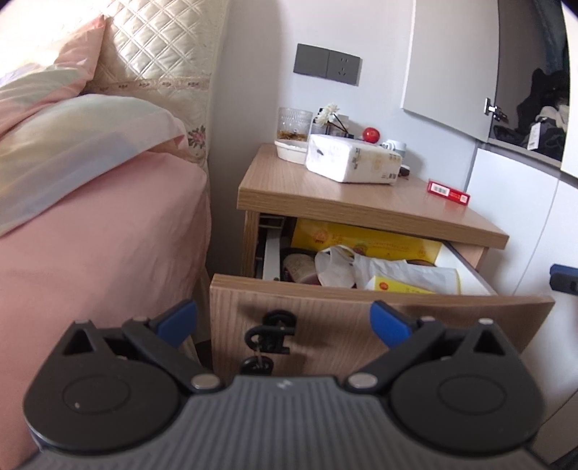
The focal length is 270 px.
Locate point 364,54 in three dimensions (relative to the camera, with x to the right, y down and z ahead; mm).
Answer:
(219, -521, 597)

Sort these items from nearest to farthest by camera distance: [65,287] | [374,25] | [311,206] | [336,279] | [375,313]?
[375,313] → [65,287] → [311,206] → [336,279] → [374,25]

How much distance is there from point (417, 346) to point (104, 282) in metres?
0.231

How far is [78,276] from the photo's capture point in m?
0.168

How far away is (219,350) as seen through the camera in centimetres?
19.5

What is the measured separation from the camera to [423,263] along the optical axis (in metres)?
0.433

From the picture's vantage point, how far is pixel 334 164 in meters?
0.374

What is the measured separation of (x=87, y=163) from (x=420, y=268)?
49.9 centimetres

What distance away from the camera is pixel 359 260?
15.12 inches

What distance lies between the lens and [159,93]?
1.576 ft

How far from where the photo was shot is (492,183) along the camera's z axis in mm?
655

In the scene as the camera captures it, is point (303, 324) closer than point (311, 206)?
Yes

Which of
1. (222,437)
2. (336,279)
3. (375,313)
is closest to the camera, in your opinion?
(222,437)

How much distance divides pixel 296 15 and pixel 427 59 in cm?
40.0

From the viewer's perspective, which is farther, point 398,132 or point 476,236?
point 398,132

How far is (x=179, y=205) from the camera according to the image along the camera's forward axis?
383mm

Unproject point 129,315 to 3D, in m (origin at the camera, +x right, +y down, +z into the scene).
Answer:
(-0.149, 0.071, 0.215)

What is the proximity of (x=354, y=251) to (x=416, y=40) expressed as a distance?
2.206 feet

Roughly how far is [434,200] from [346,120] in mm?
358

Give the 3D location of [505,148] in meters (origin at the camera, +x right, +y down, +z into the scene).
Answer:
(0.703, -0.295, 0.606)

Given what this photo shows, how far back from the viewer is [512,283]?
55.2cm

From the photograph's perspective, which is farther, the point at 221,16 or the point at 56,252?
the point at 221,16

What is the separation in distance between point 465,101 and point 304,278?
2.598ft
